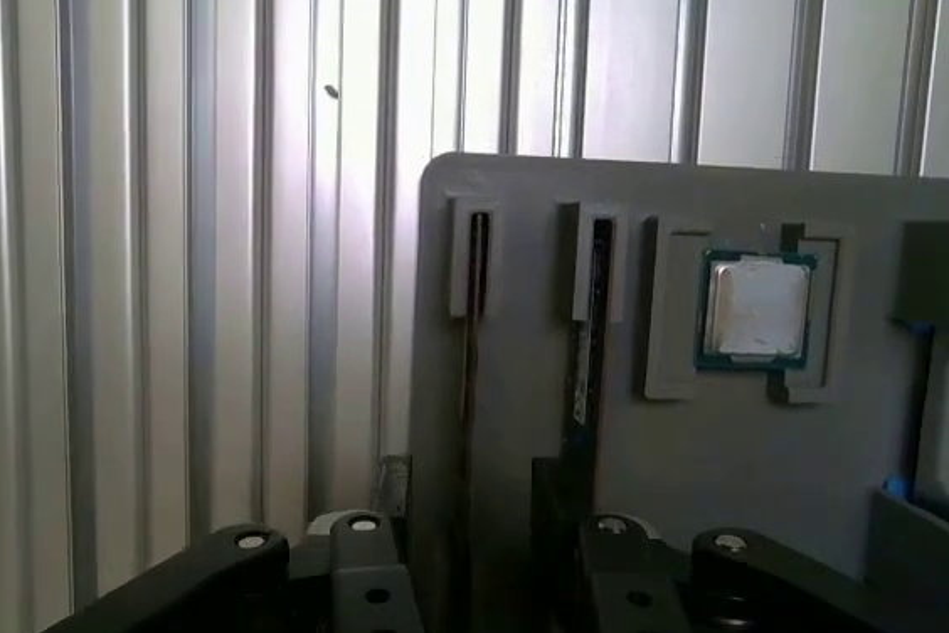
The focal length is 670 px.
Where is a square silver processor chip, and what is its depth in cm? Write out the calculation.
Location: (758, 293)
Opposite edges: (752, 359), (760, 256)
Size in the image = √((760 - 752)² + (359 - 256)²) = 103 px
Physical size ≈ 3.2 cm
Distance from the camera = focal length × physical size / size in the image = 670 × 3.2 / 103 = 20.8 cm
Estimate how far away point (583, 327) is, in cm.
20.6
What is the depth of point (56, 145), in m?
0.21
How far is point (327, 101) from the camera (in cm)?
21.4
